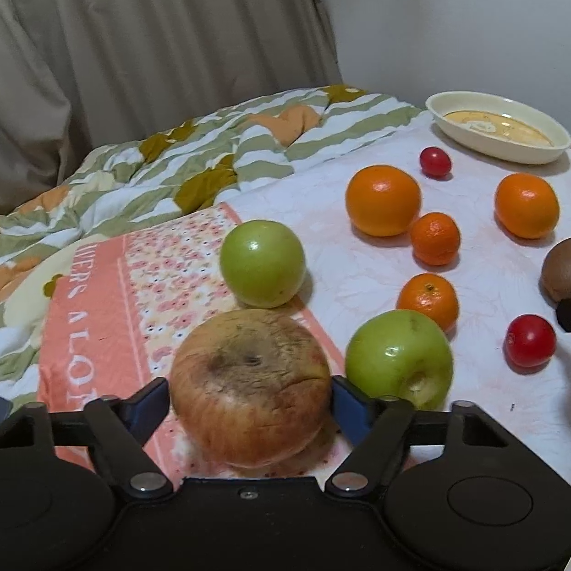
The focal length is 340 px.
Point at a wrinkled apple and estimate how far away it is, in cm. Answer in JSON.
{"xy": [252, 390], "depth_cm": 11.8}
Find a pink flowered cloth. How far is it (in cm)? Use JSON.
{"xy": [176, 280], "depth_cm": 26.8}
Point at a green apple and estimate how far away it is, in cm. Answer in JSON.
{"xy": [398, 358], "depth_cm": 12.8}
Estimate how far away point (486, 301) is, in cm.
18.2
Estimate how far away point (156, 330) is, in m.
0.236
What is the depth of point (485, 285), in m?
0.189
